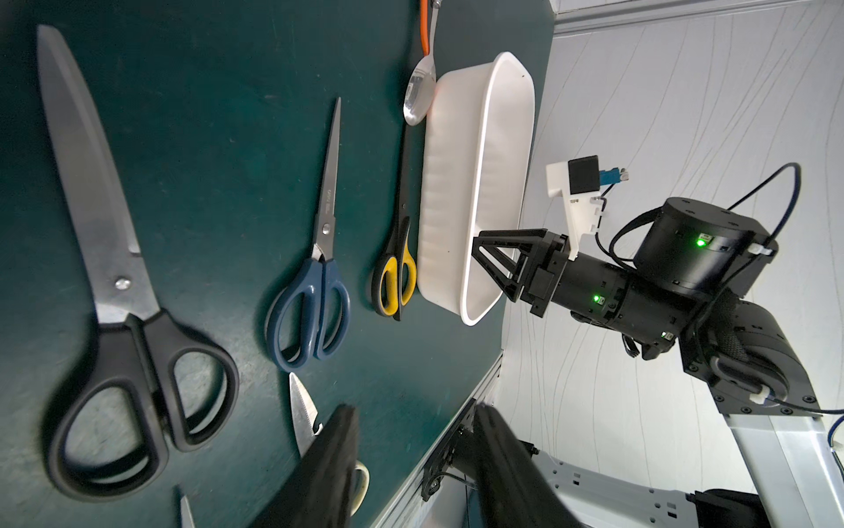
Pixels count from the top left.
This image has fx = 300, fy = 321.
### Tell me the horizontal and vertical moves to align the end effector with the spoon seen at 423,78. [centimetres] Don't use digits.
right: zero centimetres, up: ten centimetres

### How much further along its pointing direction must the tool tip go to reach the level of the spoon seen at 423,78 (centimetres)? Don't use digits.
twenty-two centimetres

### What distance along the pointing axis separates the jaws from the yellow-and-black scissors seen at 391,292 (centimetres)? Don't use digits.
sixteen centimetres

